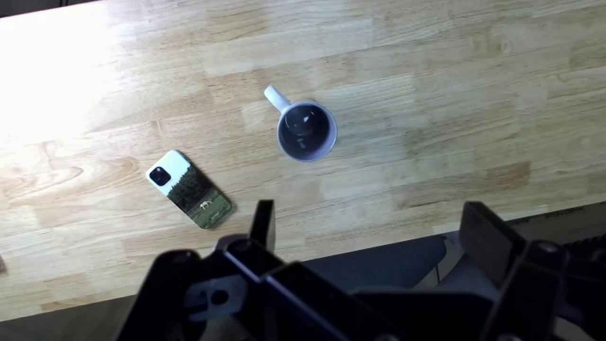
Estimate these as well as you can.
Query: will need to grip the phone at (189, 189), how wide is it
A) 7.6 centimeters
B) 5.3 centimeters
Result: A
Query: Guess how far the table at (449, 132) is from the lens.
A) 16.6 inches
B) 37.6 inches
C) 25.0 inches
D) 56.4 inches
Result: C
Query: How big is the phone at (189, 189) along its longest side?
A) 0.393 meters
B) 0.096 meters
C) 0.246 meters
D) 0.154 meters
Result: D
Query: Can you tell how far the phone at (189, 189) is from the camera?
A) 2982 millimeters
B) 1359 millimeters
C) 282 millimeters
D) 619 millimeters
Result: D
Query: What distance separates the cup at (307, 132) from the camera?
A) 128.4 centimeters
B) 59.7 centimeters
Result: B
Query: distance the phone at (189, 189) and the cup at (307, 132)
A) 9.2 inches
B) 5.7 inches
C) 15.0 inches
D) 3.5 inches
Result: A
